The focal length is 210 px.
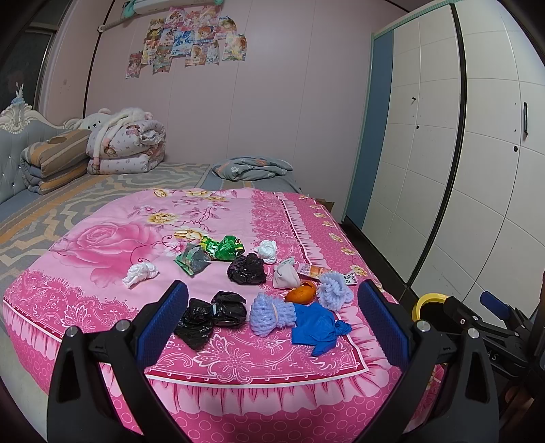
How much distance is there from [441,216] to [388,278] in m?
0.60

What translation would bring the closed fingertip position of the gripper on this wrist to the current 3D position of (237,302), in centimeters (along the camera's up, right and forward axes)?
(-8.6, -5.4, 16.1)

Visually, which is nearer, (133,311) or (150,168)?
(133,311)

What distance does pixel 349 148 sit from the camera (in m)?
1.80

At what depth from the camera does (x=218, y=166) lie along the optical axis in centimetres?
141.4

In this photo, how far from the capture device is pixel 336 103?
5.324ft

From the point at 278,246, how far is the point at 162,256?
294mm

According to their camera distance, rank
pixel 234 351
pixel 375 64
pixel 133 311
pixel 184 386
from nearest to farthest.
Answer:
pixel 184 386 → pixel 234 351 → pixel 133 311 → pixel 375 64

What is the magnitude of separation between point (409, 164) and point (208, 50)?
186.8 cm

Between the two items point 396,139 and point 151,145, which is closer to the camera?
point 396,139

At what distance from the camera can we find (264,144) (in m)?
1.77

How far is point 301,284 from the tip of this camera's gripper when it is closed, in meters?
0.28

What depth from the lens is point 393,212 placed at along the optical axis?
4.202 feet

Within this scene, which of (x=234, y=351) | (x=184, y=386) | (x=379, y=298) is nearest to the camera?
(x=379, y=298)

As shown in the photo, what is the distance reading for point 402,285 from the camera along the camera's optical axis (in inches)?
43.39

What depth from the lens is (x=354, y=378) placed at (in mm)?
210

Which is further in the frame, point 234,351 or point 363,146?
point 363,146

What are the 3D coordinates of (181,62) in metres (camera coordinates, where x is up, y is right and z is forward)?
(1.437, -0.833, 1.347)

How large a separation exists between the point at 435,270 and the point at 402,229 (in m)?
0.39

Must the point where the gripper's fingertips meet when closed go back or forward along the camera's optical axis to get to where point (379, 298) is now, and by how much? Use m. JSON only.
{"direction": "back", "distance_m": 0.043}

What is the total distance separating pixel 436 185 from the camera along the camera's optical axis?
0.88 meters

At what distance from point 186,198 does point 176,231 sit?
0.975 ft

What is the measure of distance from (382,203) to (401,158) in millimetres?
379

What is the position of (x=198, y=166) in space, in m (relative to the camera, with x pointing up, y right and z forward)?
(0.470, -0.638, 1.657)

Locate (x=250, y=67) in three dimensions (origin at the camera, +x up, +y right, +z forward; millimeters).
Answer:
(1336, -205, 1448)

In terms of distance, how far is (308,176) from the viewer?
1.90 metres

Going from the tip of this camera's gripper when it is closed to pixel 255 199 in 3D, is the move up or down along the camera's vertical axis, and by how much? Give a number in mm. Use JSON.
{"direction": "up", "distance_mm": 126}
